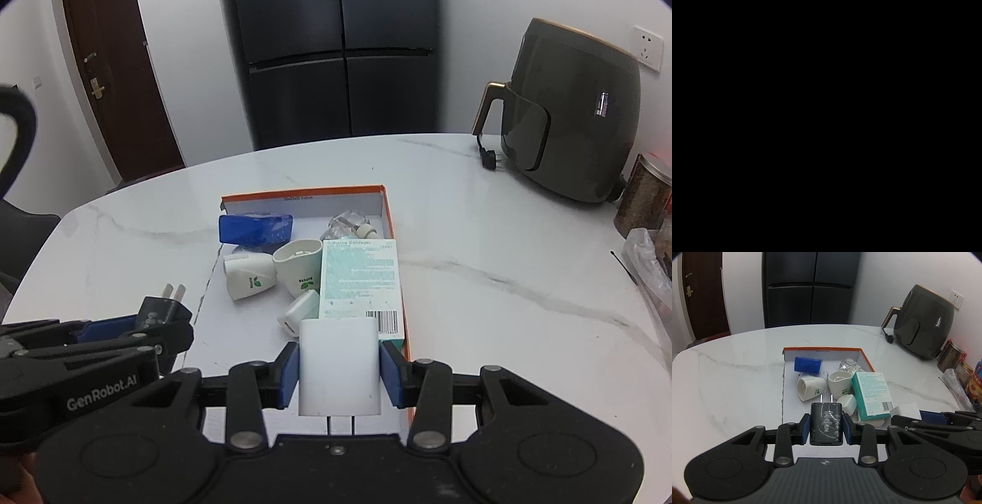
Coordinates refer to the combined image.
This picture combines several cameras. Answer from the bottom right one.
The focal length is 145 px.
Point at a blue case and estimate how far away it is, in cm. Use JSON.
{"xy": [808, 365], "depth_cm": 31.6}
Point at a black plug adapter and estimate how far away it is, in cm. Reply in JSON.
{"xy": [826, 424], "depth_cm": 13.9}
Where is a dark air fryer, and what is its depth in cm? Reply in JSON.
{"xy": [924, 323], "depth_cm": 44.4}
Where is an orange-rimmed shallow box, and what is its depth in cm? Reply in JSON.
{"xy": [865, 360], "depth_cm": 39.4}
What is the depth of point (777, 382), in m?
0.356
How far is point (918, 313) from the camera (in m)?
0.447
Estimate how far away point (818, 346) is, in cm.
49.0
